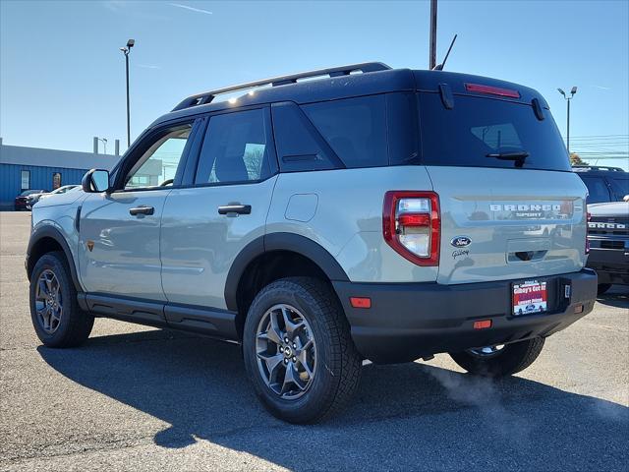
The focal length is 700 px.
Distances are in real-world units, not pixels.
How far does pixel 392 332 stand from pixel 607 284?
7.27m

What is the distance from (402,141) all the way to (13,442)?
2.64 metres

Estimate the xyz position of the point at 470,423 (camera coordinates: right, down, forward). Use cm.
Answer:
(92, 111, 413)

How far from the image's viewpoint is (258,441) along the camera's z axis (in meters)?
3.81

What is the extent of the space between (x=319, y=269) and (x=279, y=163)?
72 centimetres

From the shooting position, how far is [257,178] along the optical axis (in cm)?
448

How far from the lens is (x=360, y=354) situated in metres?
3.96

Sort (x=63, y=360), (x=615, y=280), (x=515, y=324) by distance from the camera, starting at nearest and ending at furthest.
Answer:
(x=515, y=324), (x=63, y=360), (x=615, y=280)

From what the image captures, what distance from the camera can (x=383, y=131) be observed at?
387 cm

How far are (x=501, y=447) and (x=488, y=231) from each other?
3.82 feet

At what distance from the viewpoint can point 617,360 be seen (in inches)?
230

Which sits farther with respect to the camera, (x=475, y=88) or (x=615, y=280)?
(x=615, y=280)

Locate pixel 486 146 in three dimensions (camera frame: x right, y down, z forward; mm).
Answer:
(1019, -531, 4109)

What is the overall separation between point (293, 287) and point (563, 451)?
172 centimetres

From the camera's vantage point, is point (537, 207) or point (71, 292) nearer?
point (537, 207)

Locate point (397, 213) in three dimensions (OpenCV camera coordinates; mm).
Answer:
(432, -115, 3623)

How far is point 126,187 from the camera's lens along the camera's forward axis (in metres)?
5.65

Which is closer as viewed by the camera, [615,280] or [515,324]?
[515,324]

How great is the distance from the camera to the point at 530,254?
4082mm

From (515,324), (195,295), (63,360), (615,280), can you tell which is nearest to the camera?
(515,324)

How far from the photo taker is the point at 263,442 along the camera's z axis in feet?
12.4

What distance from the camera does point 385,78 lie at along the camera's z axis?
3.98 meters

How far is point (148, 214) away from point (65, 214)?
4.50ft
